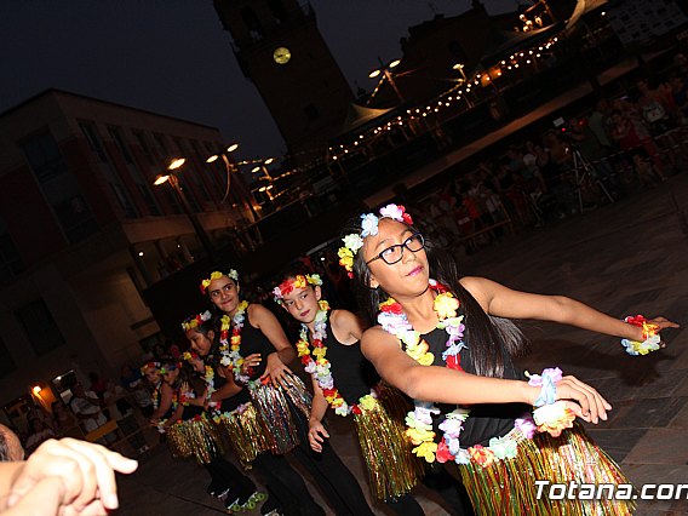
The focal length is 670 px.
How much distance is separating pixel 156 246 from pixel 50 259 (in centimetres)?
397

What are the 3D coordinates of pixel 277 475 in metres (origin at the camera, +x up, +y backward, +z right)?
(-1.63, -5.04, -0.50)

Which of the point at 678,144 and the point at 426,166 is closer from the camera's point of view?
the point at 678,144

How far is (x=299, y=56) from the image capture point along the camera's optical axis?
38.8 m

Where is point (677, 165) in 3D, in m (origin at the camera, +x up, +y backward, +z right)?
(1.61, -11.81, 5.80)

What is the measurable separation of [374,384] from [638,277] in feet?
12.6

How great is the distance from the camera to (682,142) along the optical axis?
1115 centimetres

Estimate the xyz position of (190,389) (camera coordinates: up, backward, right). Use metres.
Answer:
(-1.27, -6.47, -1.48)

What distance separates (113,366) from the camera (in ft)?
70.0

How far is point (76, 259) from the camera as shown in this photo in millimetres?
21738

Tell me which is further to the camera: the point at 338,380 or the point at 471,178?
the point at 471,178

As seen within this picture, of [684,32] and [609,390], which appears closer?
[609,390]

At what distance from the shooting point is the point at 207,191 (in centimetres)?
3268

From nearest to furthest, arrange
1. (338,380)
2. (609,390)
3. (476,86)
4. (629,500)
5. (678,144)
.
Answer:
(629,500), (338,380), (609,390), (678,144), (476,86)

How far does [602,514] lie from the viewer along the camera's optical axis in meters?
2.41

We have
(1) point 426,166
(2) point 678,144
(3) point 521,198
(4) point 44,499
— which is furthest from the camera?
(1) point 426,166

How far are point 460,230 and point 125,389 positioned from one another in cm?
811

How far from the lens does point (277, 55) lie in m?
38.4

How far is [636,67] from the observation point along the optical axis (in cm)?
1743

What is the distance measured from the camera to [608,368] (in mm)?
5064

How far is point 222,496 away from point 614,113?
9.52m

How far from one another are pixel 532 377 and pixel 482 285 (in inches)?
29.9

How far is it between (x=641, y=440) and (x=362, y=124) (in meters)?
17.8
